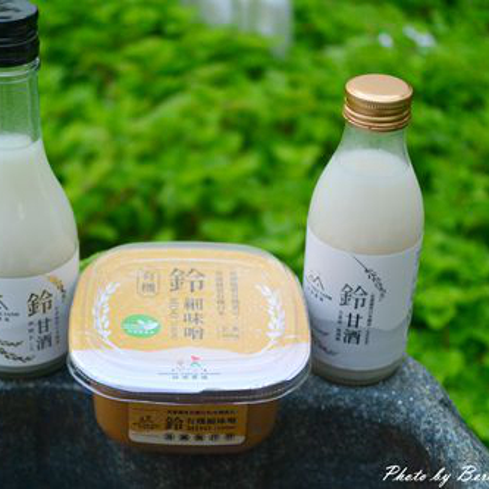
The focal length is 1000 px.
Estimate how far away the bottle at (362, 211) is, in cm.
50.4
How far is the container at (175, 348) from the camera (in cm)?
51.7
